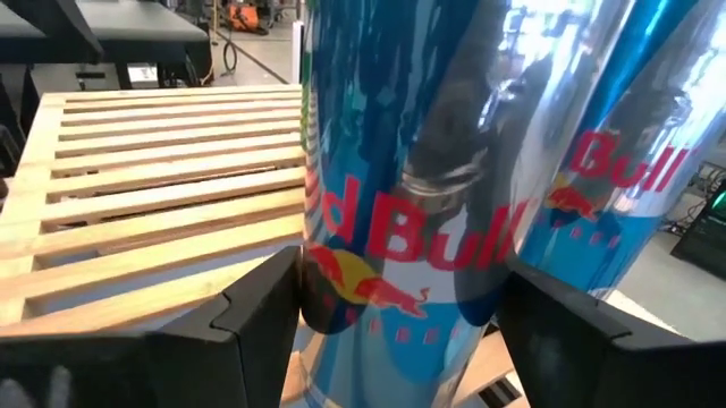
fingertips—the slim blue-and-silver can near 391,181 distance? around 0.05 meters
